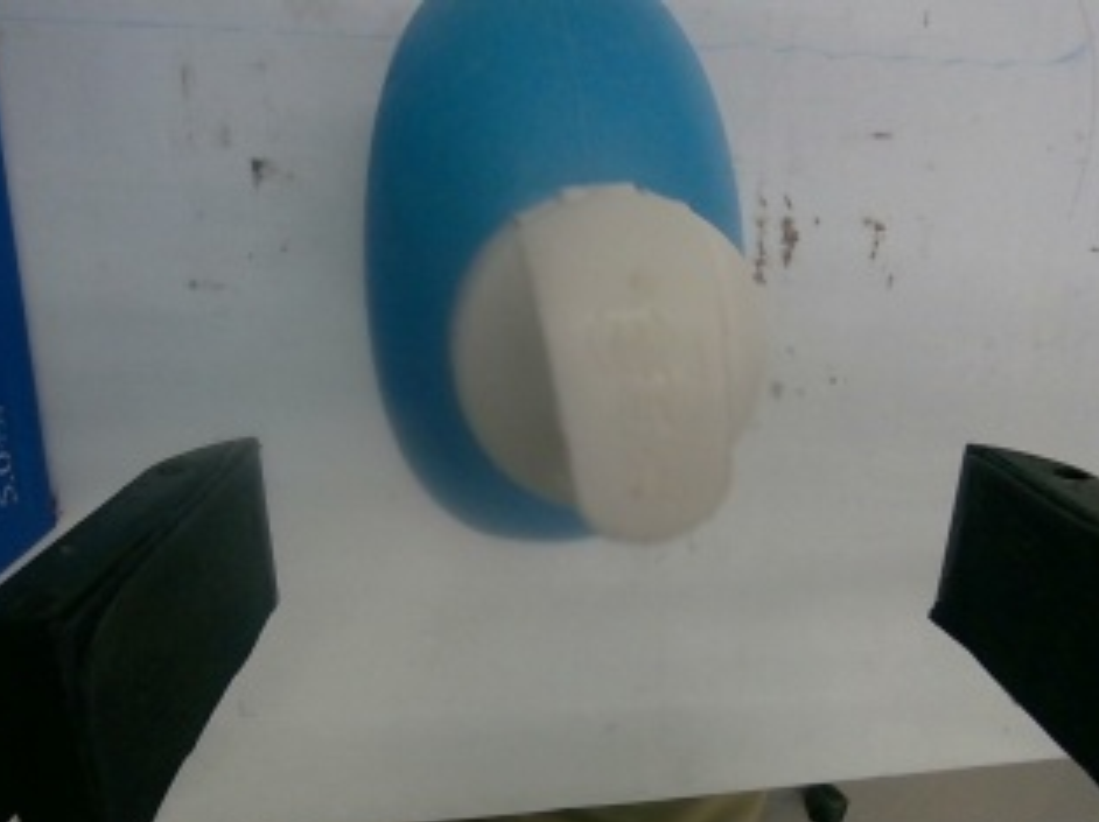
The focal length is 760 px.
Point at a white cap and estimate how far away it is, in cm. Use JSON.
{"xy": [607, 341], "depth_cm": 6.8}
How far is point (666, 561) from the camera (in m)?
0.298
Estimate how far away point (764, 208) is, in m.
0.266
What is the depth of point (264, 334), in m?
0.253
